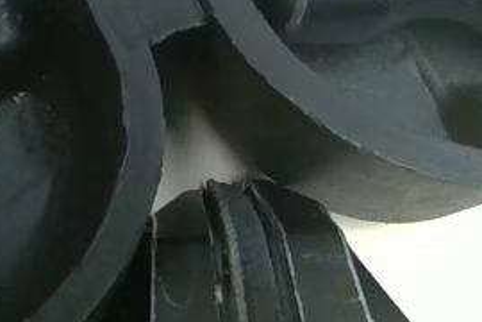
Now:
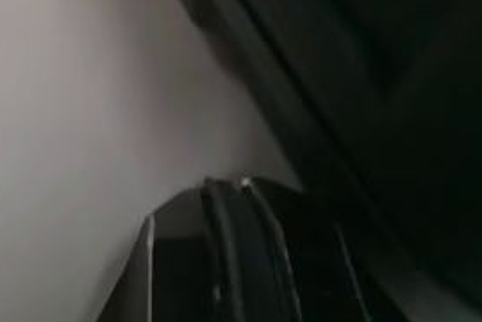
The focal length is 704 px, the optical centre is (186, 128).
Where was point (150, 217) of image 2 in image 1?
on the gripper
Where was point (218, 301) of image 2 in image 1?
on the gripper
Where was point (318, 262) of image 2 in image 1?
on the gripper
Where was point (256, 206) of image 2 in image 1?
on the gripper
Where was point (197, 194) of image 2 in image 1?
on the gripper
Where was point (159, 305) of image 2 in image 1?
on the gripper
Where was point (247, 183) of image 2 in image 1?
on the gripper
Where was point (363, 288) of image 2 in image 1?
on the gripper
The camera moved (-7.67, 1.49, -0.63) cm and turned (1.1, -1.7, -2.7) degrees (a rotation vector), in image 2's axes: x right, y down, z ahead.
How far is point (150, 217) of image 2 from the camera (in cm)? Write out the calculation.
In image 1: it moves with the camera, so can't triangulate
Estimated depth ≈ 7.9 cm
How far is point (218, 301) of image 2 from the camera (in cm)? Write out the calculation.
In image 1: it moves with the camera, so can't triangulate
Estimated depth ≈ 6.4 cm
